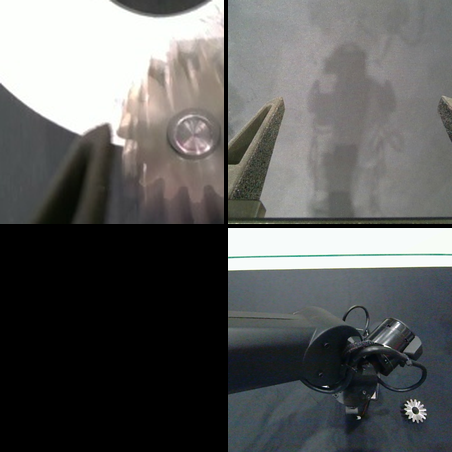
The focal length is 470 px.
From the lens, the pin near x=192, y=134 is about 11.1 centimetres away.
The smaller gear near x=200, y=192 is at a depth of 11.2 centimetres.
Depth comparison of the point at x=110, y=148 and the point at x=12, y=147: the farther is the point at x=12, y=147.
